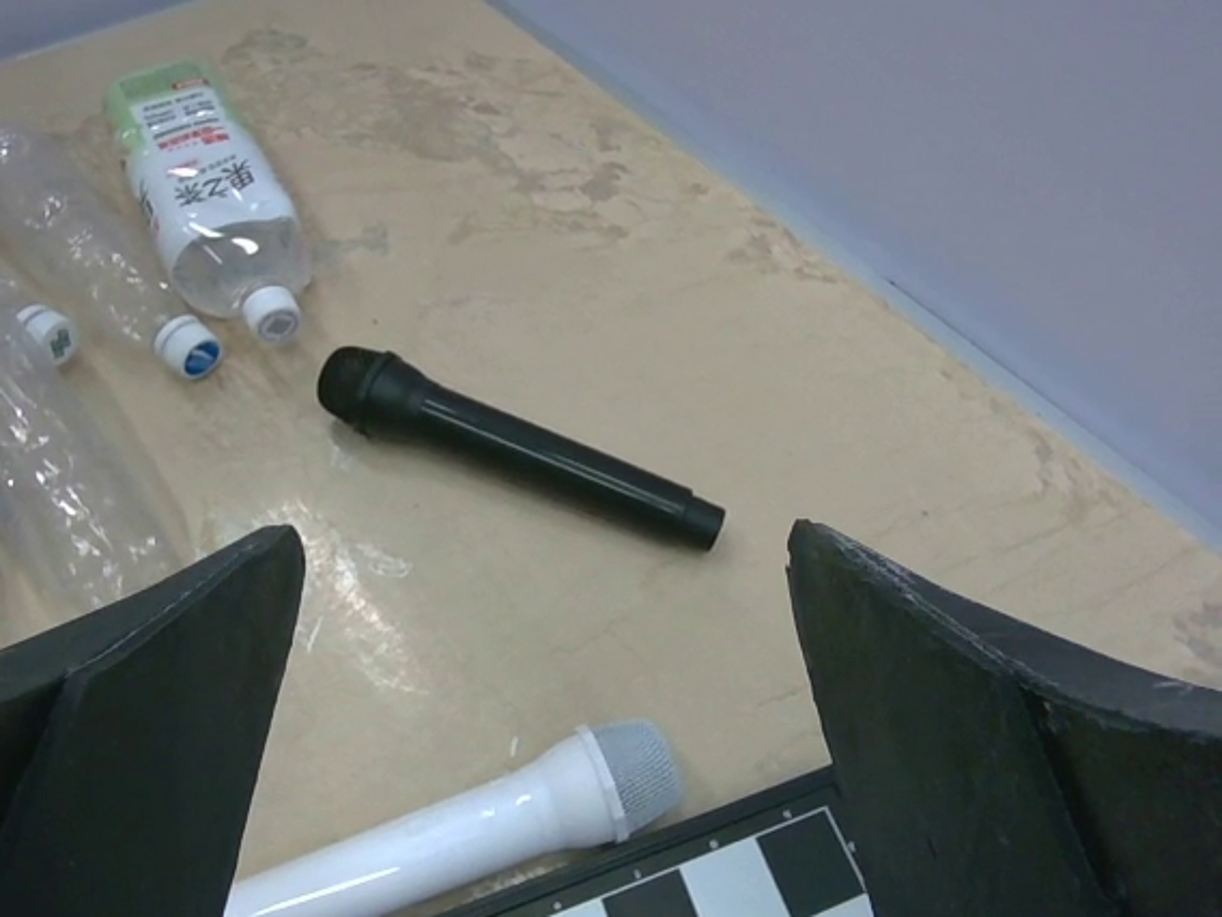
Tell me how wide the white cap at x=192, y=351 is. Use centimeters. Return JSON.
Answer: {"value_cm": 3.4}
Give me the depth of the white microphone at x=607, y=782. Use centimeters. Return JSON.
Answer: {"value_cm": 34.6}
